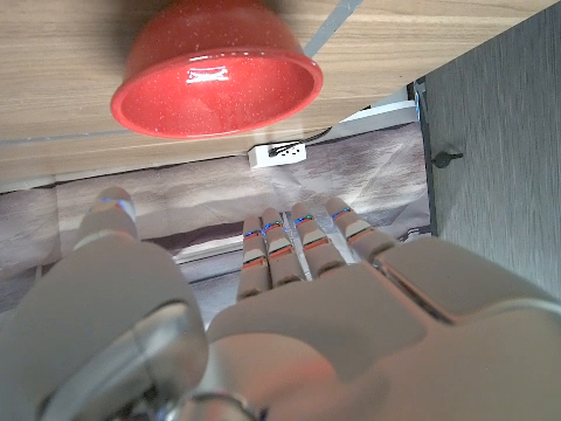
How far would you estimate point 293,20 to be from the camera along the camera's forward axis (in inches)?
8.30

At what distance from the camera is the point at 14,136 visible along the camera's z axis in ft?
0.961

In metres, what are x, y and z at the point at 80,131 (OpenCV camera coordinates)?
(-0.281, -0.102, 0.326)

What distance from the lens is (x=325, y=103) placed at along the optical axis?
1.452 feet

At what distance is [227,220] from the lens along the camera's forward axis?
0.661 meters

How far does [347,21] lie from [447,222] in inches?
79.04

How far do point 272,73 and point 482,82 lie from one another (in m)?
1.729

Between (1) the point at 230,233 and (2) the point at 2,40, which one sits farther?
(1) the point at 230,233

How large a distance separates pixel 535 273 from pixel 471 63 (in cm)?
102.9

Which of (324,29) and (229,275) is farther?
(229,275)

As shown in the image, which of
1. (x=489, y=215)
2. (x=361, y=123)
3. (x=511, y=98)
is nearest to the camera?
(x=361, y=123)

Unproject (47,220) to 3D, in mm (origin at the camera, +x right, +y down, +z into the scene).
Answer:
(-535, 21, 517)

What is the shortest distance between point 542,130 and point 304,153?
1.274 metres

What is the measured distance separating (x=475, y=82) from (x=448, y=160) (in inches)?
15.74

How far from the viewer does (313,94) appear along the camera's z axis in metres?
0.214

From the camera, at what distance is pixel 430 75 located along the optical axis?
1.794m

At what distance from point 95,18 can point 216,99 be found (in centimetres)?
12.3

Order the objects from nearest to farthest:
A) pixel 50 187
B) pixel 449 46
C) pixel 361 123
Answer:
pixel 449 46 < pixel 50 187 < pixel 361 123

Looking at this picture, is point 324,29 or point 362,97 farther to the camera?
point 362,97

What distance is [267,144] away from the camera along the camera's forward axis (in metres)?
0.665

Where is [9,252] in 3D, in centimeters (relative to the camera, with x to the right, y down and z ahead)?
(-60.7, 8.5, 49.1)

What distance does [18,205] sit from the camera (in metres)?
0.504

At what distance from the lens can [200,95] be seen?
257mm
